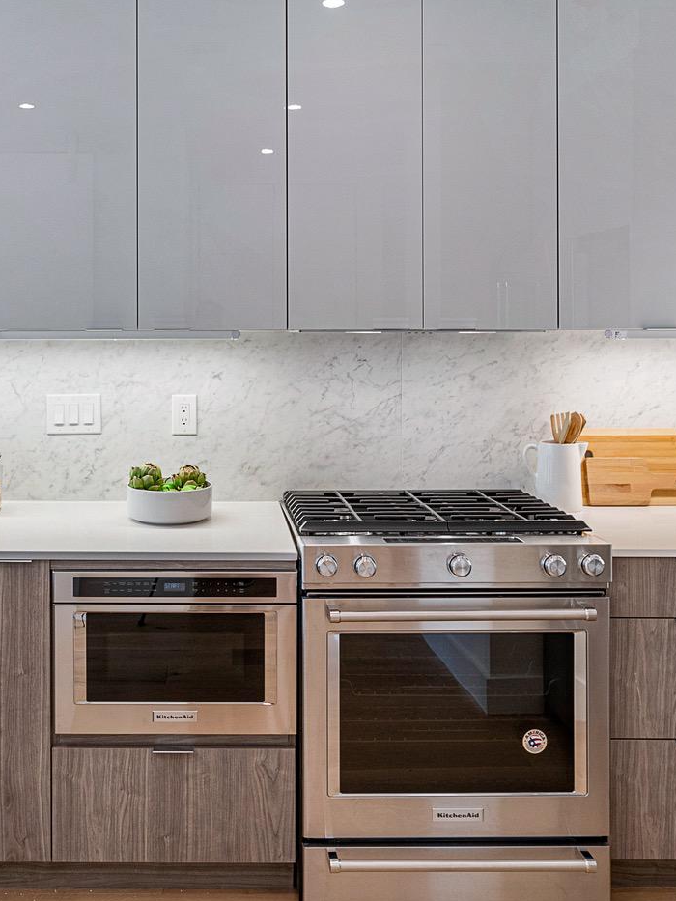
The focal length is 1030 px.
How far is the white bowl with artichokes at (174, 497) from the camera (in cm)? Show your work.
Edges: (127, 493), (211, 494)
Real span ≈ 22.1 cm
Span in pixels = √((211 − 127)² + (494 − 493)²) = 84 px
Depth = focal length × real span / span in pixels = 1030 × 22.1 / 84 = 271.0 cm
